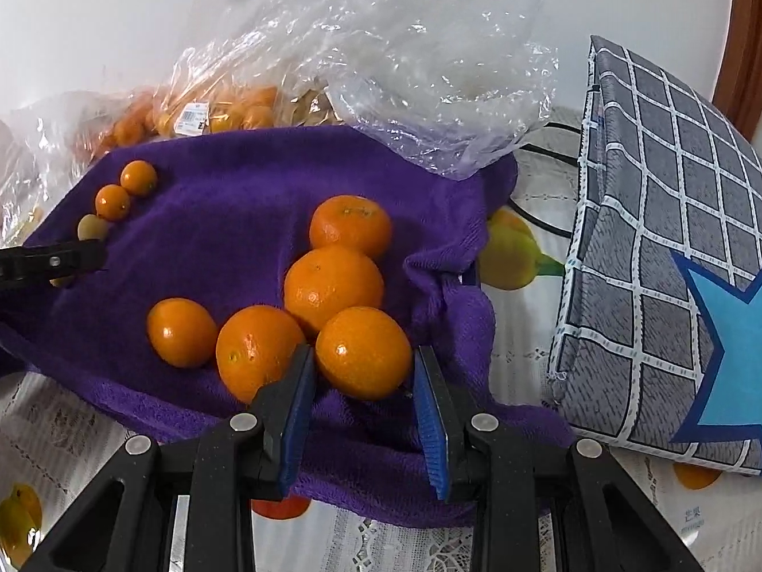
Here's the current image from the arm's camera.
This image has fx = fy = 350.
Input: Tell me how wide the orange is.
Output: About 30 mm
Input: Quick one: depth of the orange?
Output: About 108 mm
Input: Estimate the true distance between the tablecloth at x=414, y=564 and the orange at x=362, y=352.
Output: About 85 mm
